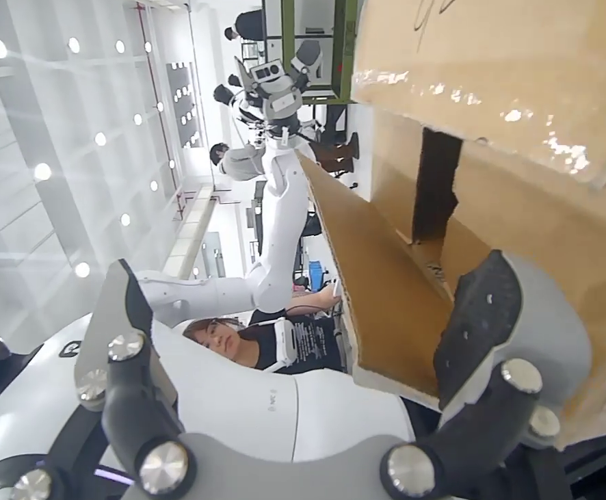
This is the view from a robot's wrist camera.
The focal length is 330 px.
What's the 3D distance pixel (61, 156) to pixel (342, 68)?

About 4.74 m apart.

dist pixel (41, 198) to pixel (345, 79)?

Best guess: 4.68 m.

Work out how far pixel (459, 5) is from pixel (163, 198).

That's roughly 7.32 m.

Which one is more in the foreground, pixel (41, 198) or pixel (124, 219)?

I'd say pixel (41, 198).

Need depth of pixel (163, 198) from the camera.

About 6.74 m.

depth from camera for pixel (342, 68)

1.80 m from the camera.

